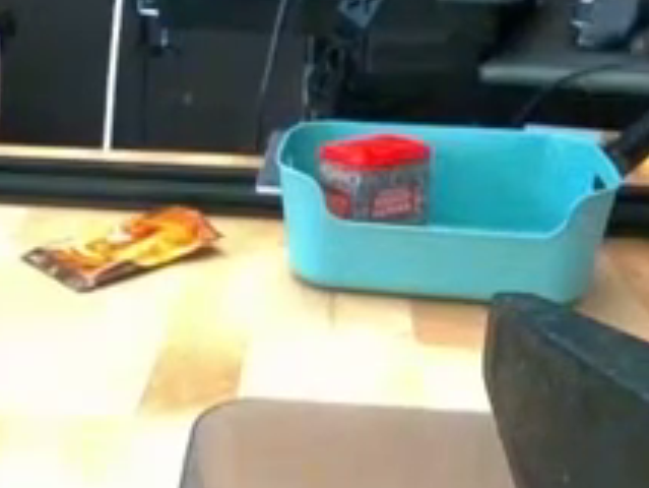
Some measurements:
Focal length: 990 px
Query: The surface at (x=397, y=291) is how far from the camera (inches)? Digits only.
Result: 25.5
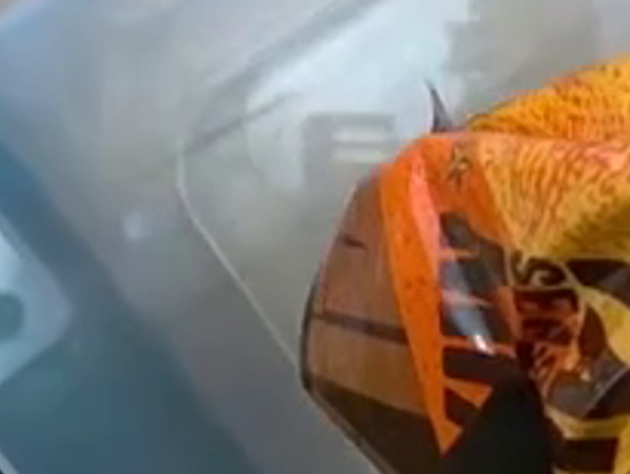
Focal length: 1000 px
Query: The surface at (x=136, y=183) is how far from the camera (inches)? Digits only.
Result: 8.1
